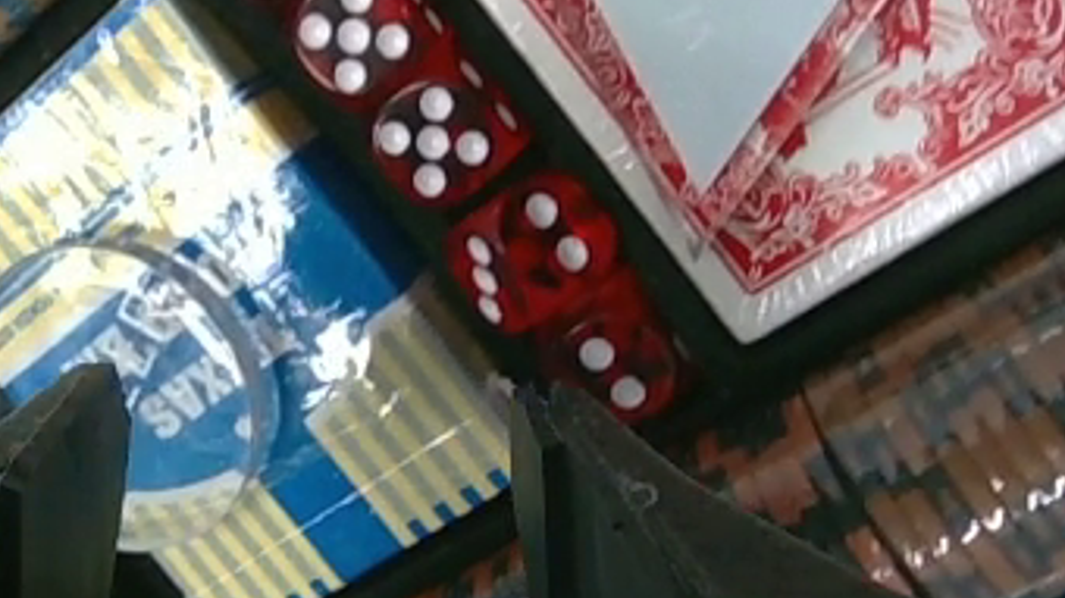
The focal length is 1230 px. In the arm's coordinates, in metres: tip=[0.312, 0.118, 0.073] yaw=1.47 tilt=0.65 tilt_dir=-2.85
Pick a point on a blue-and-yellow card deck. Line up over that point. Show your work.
Blue-and-yellow card deck: pixel (314, 255)
Where the gripper would land: (391, 322)
Gap right in the image ≈ -0.012 m
Gap up in the image ≈ 0.010 m
Image right, in the arm's axes = (cos(yaw), sin(yaw)) = (cos(1.47), sin(1.47)) = (0.101, 0.995)
Image up, in the arm's axes = (-sin(yaw), cos(yaw)) = (-0.995, 0.101)
Move = gap right × image right + gap up × image up = -0.012 × (0.101, 0.995) + 0.010 × (-0.995, 0.101) = (-0.011, -0.011) m
Target = tip + move = (0.312, 0.118) + (-0.011, -0.011) = (0.301, 0.107) m
Distance to move = √((-0.011)² + (-0.011)²) = 0.016 m
Lined up before the move (within 0.02 m)? 0.016 < 0.02, so yes
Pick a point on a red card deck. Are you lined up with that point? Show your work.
Red card deck: pixel (1050, 26)
Where the gripper would land: (391, 322)
Gap right in the image ≈ 0.081 m
Gap up in the image ≈ 0.043 m
Image right, in the arm's axes = (cos(yaw), sin(yaw)) = (cos(1.47), sin(1.47)) = (0.101, 0.995)
Image up, in the arm's axes = (-sin(yaw), cos(yaw)) = (-0.995, 0.101)
Move = gap right × image right + gap up × image up = 0.081 × (0.101, 0.995) + 0.043 × (-0.995, 0.101) = (-0.035, 0.085) m
Target = tip + move = (0.312, 0.118) + (-0.035, 0.085) = (0.277, 0.203) m
Distance to move = √((-0.035)² + 0.085²) = 0.092 m
Lined up (within 0.02 m)? 0.092 ≥ 0.02, so no
